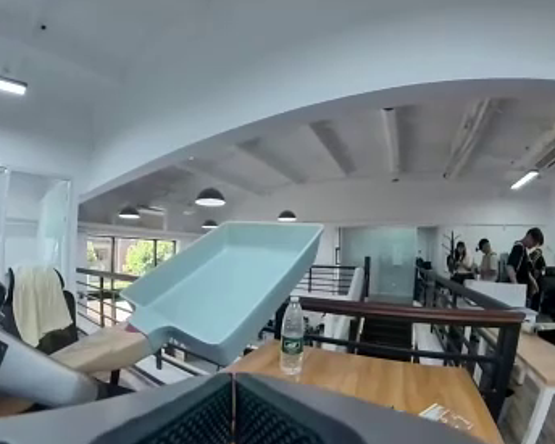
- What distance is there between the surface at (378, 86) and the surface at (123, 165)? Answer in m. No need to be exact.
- 2.51 m
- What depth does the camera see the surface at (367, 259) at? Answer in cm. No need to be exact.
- 620 cm
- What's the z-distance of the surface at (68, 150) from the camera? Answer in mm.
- 2673 mm
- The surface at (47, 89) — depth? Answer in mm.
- 2274 mm
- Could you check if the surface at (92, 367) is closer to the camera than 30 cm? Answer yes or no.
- Yes
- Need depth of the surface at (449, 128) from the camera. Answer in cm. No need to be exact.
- 392 cm
